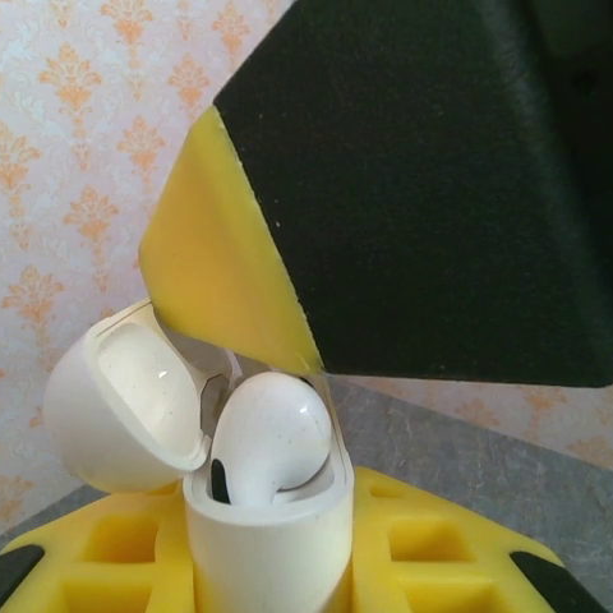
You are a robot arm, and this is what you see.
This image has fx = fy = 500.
How far does the rounded white earbud lie from the point of view of this shot?
Options: 0.059 m | 0.180 m | 0.124 m | 0.085 m
0.059 m
Jaw opening for the lid?
Options: 0.020 m | 0.098 m | 0.045 m
0.020 m
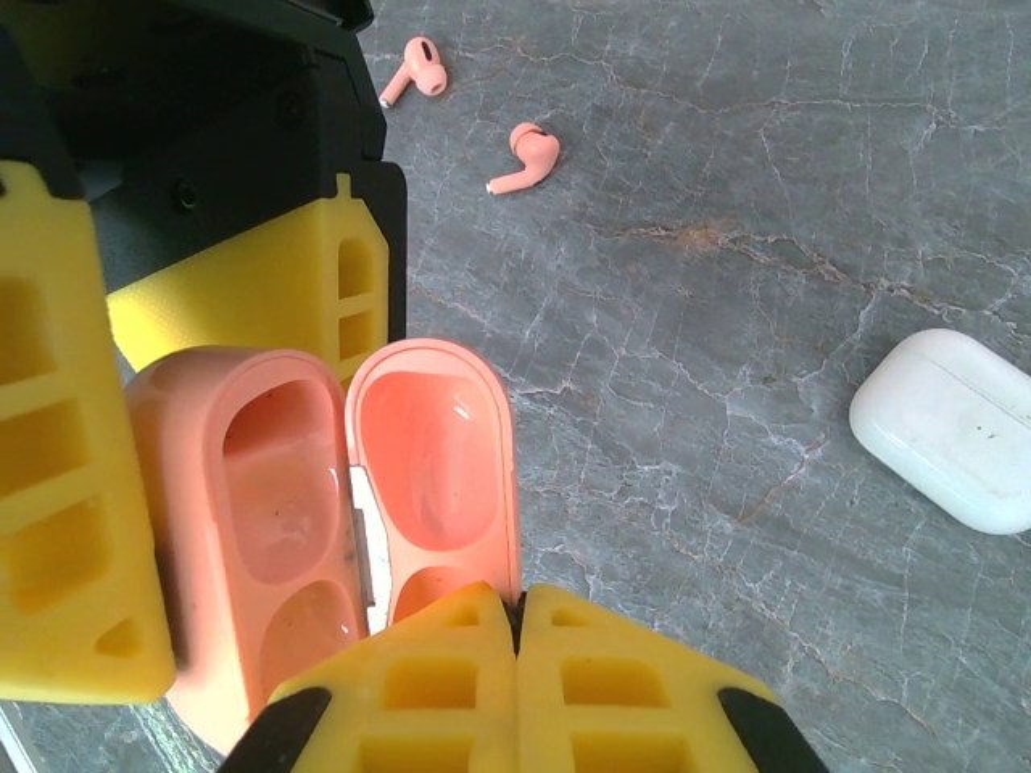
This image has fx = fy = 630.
How far does the satin white plastic case lie from the point of view of this shot?
Options: 0.183 m | 0.334 m | 0.610 m
0.183 m
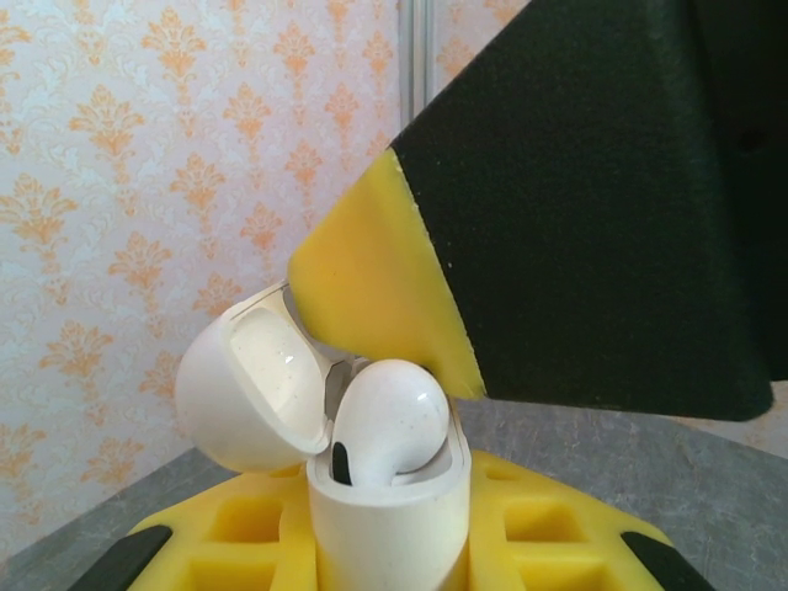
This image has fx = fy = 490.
How far does the rounded white earbud lie from the point of view of this shot?
Options: 0.060 m | 0.097 m
0.060 m
